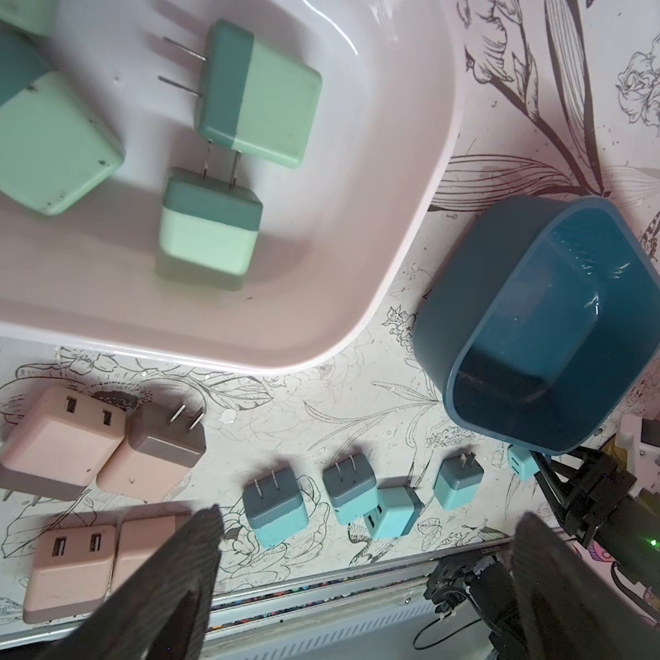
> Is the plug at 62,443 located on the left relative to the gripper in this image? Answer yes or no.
Yes
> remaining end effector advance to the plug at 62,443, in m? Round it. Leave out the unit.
0.08
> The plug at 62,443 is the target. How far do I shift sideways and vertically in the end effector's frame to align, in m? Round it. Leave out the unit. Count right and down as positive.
[-0.15, 0.04]
